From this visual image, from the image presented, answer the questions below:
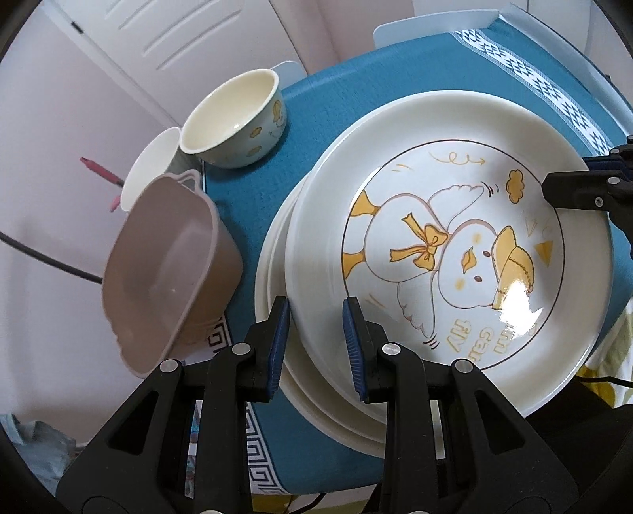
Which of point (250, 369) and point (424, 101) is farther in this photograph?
point (424, 101)

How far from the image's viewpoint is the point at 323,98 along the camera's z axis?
0.198m

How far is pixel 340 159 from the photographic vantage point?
11.0 cm

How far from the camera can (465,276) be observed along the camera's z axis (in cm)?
10.2

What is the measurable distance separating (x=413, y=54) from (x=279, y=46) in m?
1.015

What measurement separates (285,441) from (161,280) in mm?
173

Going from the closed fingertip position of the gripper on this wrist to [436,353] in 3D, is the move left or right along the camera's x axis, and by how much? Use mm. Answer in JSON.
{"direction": "right", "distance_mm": 56}

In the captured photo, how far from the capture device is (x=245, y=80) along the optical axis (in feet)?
0.607

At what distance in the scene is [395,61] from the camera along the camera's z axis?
19.2cm

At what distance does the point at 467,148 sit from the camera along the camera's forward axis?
102 millimetres

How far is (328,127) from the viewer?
18.1 cm

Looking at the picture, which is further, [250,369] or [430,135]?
[430,135]

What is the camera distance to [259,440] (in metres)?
0.139

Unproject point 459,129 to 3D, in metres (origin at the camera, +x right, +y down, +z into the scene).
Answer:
(0.073, -0.063, 0.098)

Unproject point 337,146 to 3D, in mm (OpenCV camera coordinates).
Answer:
(9, -49, 106)

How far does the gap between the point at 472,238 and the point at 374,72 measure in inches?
7.74

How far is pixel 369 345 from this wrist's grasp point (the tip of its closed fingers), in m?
0.058

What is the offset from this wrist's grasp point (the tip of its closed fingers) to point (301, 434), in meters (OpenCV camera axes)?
(-0.011, 0.092, 0.002)

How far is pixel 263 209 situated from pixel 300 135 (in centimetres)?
7.4

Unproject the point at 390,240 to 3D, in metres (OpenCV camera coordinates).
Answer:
(0.036, -0.005, 0.116)

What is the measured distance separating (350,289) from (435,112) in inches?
3.89

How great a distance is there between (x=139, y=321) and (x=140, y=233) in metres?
0.076

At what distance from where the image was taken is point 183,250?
0.191 meters

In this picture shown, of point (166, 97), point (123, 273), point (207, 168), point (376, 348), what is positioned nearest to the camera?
point (376, 348)

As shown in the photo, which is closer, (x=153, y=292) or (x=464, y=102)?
(x=464, y=102)

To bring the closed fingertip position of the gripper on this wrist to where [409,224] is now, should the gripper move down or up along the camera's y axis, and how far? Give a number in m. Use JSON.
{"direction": "up", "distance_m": 0.048}

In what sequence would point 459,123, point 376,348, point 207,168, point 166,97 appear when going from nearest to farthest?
1. point 376,348
2. point 459,123
3. point 207,168
4. point 166,97
